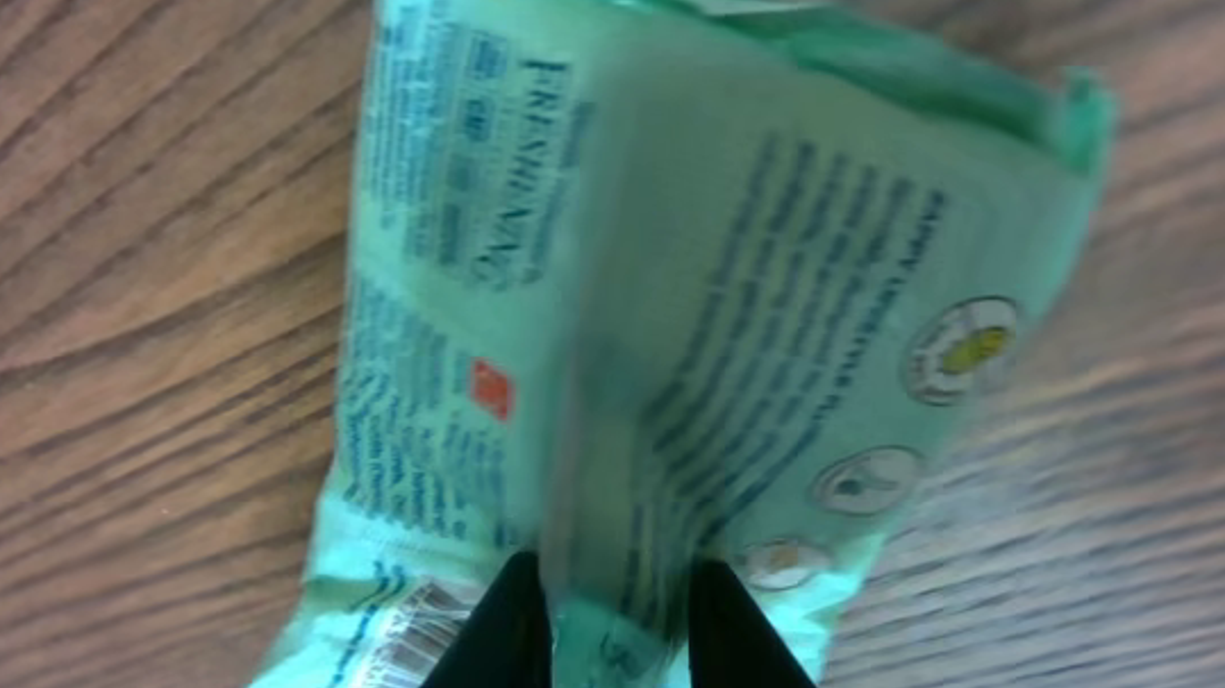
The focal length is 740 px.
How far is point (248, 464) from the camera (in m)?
0.123
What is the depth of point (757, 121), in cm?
9.6
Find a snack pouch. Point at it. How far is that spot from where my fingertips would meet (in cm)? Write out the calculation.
Where the fingertips would meet: pixel (643, 595), depth ≈ 9.5 cm
Snack pouch: pixel (726, 205), depth ≈ 10.0 cm
Forward = object depth - fingertip depth = 10.0 - 9.5 = 0.5 cm
Right of the fingertips ≈ 1.1 cm
Down from the fingertips ≈ -5.1 cm
Distance = √(forward² + right² + down²) = √(0.5² + 1.1² + (-5.1)²) = 5.2 cm
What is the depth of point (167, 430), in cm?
12.3
